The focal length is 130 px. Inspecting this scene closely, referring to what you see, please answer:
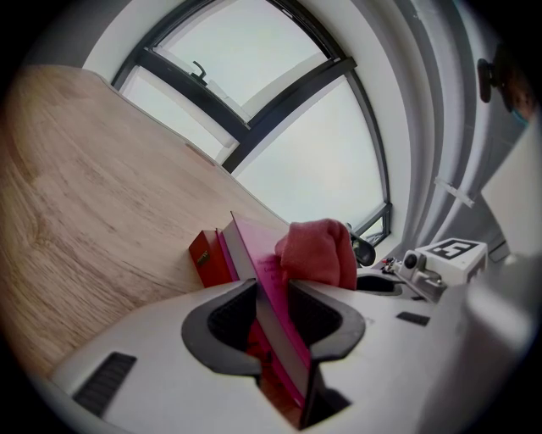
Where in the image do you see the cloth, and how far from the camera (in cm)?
[319,253], 9.3 cm

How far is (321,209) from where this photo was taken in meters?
1.193

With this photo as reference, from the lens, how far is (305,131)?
76.5cm

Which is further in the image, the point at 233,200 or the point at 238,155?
the point at 238,155

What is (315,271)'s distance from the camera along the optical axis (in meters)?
0.091

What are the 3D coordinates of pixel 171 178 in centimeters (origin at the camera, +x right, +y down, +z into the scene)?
(-17.3, -6.7, 18.6)

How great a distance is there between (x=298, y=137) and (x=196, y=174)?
0.763 metres

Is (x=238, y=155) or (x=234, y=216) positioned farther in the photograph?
(x=238, y=155)

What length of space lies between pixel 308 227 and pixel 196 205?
0.183 metres

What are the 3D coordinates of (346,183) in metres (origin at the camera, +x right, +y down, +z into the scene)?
(0.715, -0.310, 1.082)

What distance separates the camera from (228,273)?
0.357ft

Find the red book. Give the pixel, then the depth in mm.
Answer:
(209, 258), 113 mm

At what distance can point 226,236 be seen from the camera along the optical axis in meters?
0.135

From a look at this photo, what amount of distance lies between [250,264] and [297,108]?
904 mm

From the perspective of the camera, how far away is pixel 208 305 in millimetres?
56

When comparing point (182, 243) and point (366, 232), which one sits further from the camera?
point (366, 232)

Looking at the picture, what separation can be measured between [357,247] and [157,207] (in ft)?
2.983

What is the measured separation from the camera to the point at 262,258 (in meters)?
0.115

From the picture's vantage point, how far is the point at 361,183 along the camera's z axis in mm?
1121
